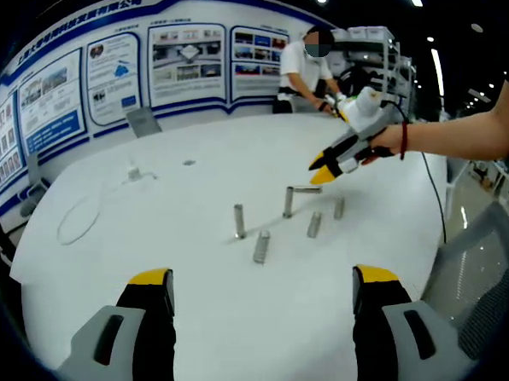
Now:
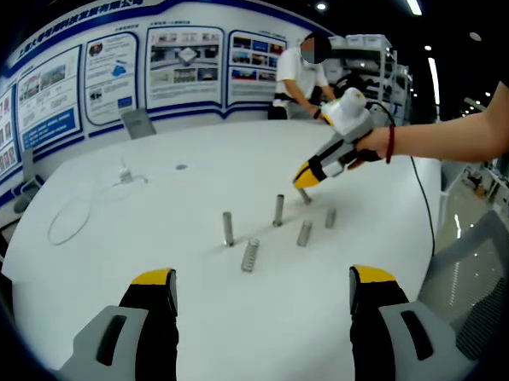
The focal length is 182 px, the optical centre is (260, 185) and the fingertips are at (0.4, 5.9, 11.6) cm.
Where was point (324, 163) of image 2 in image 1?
[340, 159]
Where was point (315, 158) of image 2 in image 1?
[329, 152]
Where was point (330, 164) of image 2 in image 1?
[346, 161]
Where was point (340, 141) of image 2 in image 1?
[353, 136]
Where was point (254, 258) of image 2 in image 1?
[265, 249]
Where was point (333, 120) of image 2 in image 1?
[349, 118]
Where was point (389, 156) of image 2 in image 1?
[402, 153]
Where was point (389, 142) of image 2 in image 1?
[403, 140]
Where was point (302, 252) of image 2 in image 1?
[312, 244]
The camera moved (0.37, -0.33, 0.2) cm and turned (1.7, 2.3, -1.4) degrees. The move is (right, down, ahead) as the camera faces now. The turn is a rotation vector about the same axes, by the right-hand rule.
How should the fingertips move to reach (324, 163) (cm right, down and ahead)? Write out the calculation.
Same point in image 1: (340, 159)
Lens distortion: small
Without the rotation = (340, 159) rotated by (-1.7, -2.3, 1.4) degrees = (332, 167)
Shift in x = 332 - 324 = 8 px, too small to triangulate
Estimated depth ≈ 29.3 cm
Right of the camera ≈ 10.8 cm
Down from the camera ≈ -3.8 cm
Offset = (right, down, depth) - fingertips = (10.8, -3.8, 29.3) - (0.4, 5.9, 11.6) = (10.4, -9.7, 17.7) cm
Would closing now pinch that exact spot? no
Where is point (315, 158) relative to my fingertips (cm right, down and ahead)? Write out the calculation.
Same point in image 1: (329, 152)
Lens distortion: small
Without the rotation = (329, 152) rotated by (-1.7, -2.3, 1.4) degrees = (321, 160)
Shift in x = 321 - 315 = 6 px, too small to triangulate
Estimated depth ≈ 32.5 cm
Right of the camera ≈ 10.3 cm
Down from the camera ≈ -4.9 cm
Offset = (right, down, depth) - fingertips = (10.3, -4.9, 32.5) - (0.4, 5.9, 11.6) = (9.9, -10.8, 20.9) cm
Would closing now pinch that exact spot? no
